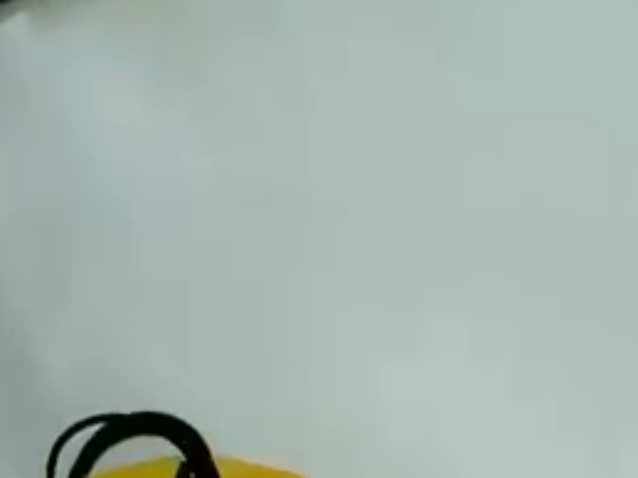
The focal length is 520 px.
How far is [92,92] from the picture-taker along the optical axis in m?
0.267

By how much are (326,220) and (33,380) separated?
117mm

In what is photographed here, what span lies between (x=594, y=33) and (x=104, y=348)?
27.3 cm

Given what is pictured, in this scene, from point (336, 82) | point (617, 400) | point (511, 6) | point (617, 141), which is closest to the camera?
point (617, 400)

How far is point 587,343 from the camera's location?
0.140 m

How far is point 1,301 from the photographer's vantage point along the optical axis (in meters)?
0.179

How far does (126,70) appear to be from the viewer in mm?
275

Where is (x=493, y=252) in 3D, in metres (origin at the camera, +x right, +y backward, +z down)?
(0.058, -0.165, 0.005)

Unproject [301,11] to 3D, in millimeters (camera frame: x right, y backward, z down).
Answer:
(-6, -286, -133)

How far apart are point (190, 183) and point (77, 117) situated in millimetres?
99

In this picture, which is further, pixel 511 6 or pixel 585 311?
pixel 511 6

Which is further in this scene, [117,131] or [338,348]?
[117,131]

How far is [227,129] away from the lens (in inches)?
8.82

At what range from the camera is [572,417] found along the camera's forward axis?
0.128 meters

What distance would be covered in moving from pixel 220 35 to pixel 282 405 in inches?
8.68

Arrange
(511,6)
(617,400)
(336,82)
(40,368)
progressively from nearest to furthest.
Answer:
(617,400)
(40,368)
(336,82)
(511,6)

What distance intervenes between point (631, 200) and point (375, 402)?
0.119 meters

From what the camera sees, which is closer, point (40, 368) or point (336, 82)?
point (40, 368)

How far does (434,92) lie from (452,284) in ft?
0.321

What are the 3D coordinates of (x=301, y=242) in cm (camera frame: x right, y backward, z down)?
(-0.6, -17.9, 0.1)

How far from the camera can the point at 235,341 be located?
0.158 metres

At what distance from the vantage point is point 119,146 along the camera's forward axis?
22.9 centimetres

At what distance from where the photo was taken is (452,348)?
0.147 m
